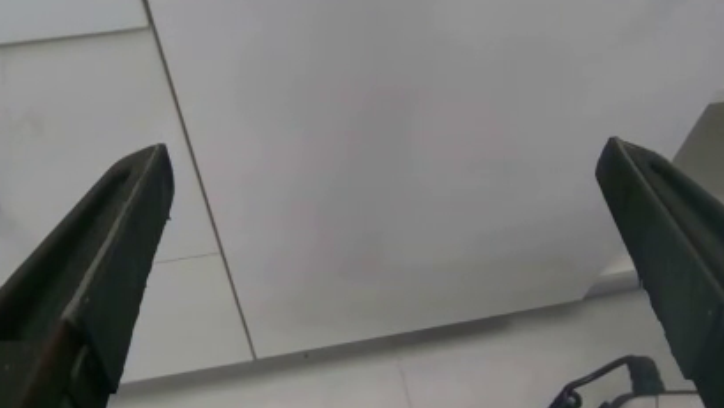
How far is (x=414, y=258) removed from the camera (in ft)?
1.844

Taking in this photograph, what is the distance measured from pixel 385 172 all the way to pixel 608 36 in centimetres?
17.9

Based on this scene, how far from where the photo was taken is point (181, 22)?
11.95 inches

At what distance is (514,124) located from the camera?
0.437 metres

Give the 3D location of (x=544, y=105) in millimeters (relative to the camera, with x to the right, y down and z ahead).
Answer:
(133, -72, 429)

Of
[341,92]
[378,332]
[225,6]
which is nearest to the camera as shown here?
[225,6]

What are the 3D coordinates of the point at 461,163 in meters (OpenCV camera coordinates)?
(0.077, -0.032, 0.460)

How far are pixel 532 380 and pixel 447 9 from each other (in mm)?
573

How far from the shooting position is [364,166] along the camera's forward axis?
0.436 meters

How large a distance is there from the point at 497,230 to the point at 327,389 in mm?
332

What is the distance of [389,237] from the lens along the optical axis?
522 mm

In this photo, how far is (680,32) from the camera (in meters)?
0.403

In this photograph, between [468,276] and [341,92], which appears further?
[468,276]

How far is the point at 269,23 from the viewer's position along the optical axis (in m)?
0.318

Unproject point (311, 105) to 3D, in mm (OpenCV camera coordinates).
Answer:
(-32, -63, 373)

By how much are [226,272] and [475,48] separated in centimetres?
28.3

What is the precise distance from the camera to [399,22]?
33.8cm

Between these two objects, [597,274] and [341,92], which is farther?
[597,274]

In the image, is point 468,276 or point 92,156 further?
point 468,276

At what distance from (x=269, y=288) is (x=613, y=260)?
41.1 cm

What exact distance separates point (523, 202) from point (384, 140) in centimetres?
17.7

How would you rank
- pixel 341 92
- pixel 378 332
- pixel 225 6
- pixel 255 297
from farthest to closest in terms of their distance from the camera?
pixel 378 332, pixel 255 297, pixel 341 92, pixel 225 6

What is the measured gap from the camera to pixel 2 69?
30.3cm
